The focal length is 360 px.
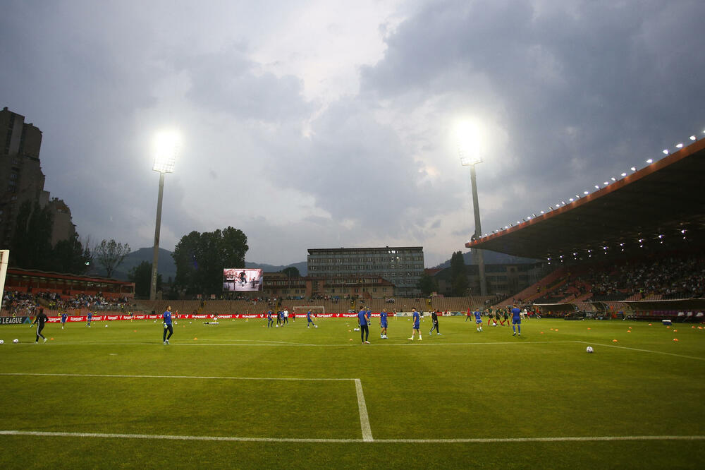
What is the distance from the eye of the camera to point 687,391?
8.30m

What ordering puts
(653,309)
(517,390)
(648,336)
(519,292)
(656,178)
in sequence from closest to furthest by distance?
(517,390), (648,336), (656,178), (653,309), (519,292)

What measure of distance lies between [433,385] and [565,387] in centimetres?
323

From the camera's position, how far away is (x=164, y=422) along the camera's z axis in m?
6.52

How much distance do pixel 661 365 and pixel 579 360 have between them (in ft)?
7.35

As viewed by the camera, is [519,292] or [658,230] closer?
[658,230]

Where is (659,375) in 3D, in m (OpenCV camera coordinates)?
(8.54, 3.91, 9.98)

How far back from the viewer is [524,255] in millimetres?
71562

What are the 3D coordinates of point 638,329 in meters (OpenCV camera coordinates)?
(20.33, 6.74, 25.53)

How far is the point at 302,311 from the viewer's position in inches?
2761

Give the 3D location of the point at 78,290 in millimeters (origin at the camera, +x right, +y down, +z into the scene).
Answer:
(-52031, 10513, 68188)

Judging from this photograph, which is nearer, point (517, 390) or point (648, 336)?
point (517, 390)

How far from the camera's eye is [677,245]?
51.6 meters

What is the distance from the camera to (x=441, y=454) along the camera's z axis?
511 cm

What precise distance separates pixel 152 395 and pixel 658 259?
63977 mm

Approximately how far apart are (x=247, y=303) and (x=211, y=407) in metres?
72.6

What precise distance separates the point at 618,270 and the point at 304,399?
63.6m

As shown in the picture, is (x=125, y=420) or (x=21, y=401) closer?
(x=125, y=420)

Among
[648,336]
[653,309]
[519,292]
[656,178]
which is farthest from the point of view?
[519,292]

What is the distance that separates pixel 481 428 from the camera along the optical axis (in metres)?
6.11

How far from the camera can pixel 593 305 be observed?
143 feet

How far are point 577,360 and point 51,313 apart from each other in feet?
196

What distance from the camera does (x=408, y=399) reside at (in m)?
7.94
